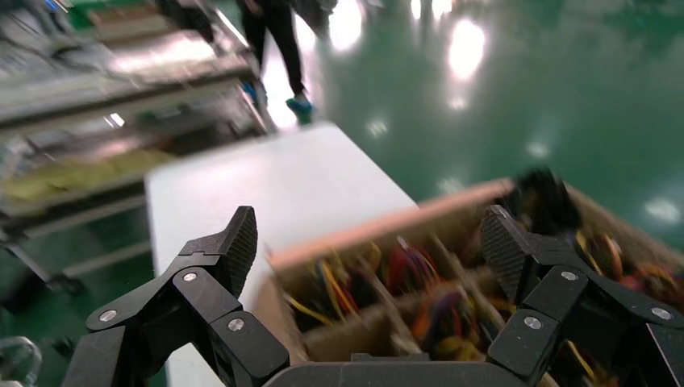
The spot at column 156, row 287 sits 10cm from the camera.
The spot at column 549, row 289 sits 9cm from the camera.
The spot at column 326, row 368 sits 6cm from the camera.
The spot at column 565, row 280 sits 10cm from the camera.
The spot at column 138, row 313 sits 9cm from the camera.
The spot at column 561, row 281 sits 10cm from the camera.
